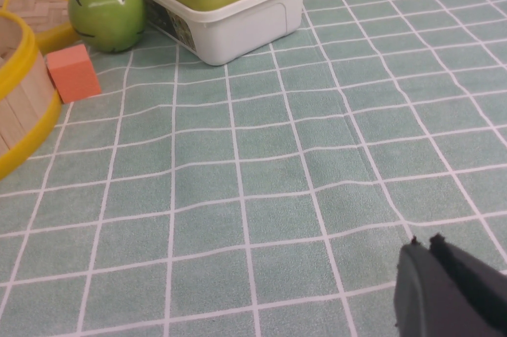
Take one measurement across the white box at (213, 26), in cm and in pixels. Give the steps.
Physical size ~ 16.2 cm
Opposite edges: (153, 26), (299, 26)
Size in pixels = 299 - 153 = 146 px
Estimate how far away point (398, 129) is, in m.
0.335
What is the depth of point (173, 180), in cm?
31.9
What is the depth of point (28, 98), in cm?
34.8
